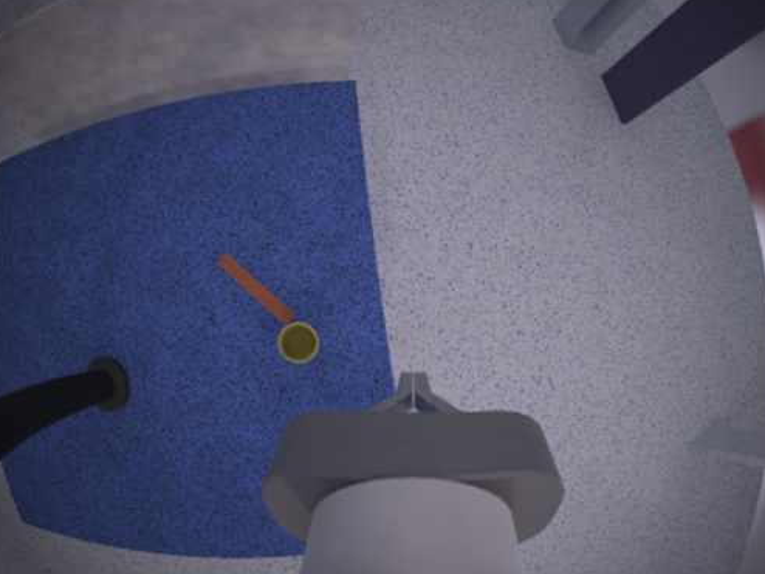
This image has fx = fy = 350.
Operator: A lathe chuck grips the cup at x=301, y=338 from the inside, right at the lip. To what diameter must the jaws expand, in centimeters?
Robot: 4.7 centimetres
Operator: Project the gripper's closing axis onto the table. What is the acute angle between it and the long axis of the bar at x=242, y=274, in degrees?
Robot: 38°
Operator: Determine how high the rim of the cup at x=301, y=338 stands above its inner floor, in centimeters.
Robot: 4.5 centimetres
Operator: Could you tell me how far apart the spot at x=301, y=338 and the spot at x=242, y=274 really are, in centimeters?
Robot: 12.9 centimetres
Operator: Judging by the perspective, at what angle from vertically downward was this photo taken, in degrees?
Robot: 11°
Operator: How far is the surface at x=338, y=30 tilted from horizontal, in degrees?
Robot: 90°
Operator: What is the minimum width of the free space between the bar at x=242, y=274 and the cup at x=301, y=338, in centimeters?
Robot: 0.9 centimetres
